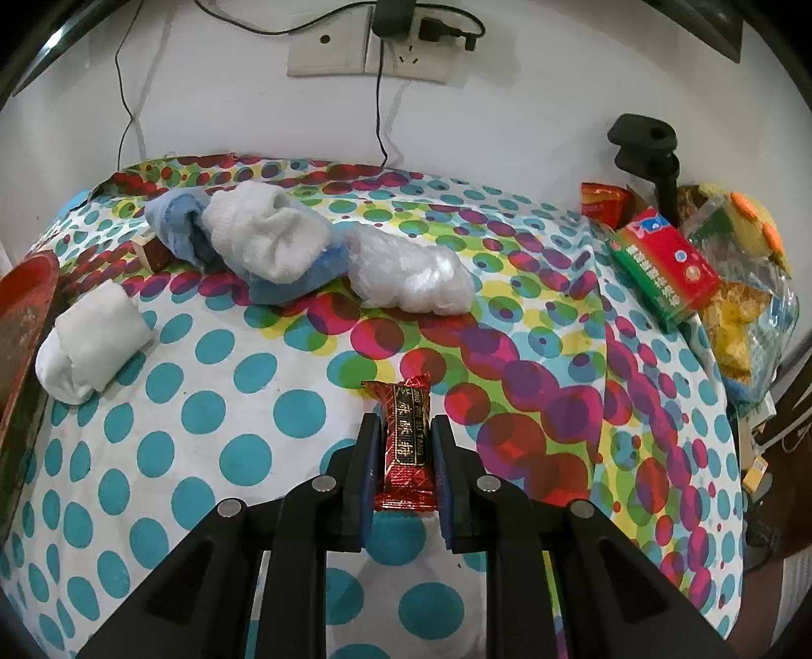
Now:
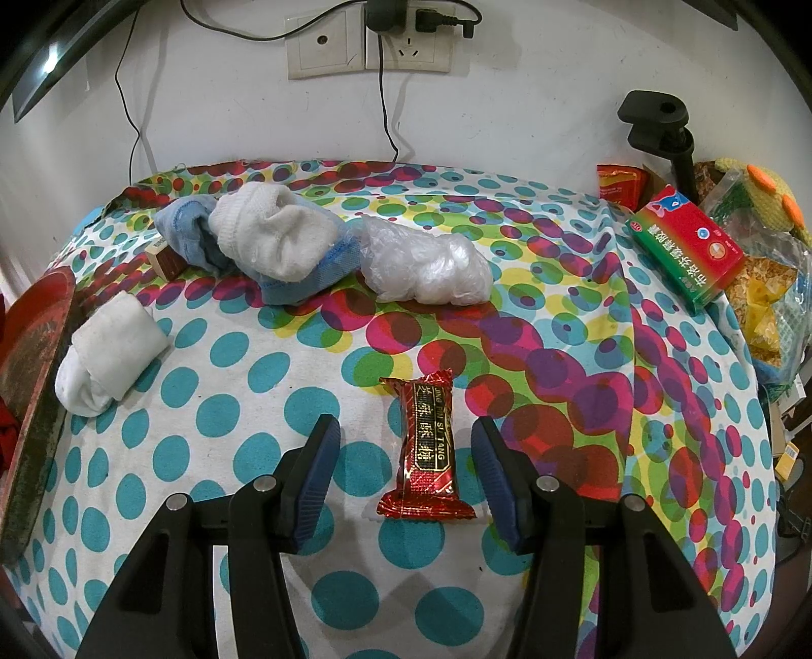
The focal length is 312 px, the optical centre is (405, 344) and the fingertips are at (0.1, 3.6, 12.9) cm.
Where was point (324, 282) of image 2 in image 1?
[311, 284]
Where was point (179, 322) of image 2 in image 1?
[164, 315]
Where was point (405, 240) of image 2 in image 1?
[394, 250]
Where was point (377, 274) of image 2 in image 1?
[364, 281]
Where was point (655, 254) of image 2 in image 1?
[632, 273]
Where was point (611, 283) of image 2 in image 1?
[587, 301]
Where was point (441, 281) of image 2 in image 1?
[426, 291]
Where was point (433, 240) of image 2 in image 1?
[420, 251]
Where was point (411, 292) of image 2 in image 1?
[396, 300]
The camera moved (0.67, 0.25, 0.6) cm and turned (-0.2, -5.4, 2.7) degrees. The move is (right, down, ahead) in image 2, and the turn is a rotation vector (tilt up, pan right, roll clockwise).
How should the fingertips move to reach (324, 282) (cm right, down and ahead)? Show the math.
Match in image 1: (311, 284)
Lens distortion: too large to triangulate
Depth by eye ≈ 16.5 cm
Right of the camera ≈ -4.5 cm
Down from the camera ≈ -3.4 cm
Offset = (right, down, depth) - fingertips = (-4.5, -3.4, 16.5) - (0.1, 3.6, 12.9) = (-4.6, -7.0, 3.6) cm
Would closing now pinch that exact spot? no
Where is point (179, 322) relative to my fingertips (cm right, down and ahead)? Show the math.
Match in image 1: (164, 315)
Lens distortion: too large to triangulate
Depth by eye ≈ 16.2 cm
Right of the camera ≈ -14.6 cm
Down from the camera ≈ -1.4 cm
Offset = (right, down, depth) - fingertips = (-14.6, -1.4, 16.2) - (0.1, 3.6, 12.9) = (-14.7, -5.0, 3.3) cm
Would closing now pinch that exact spot? no
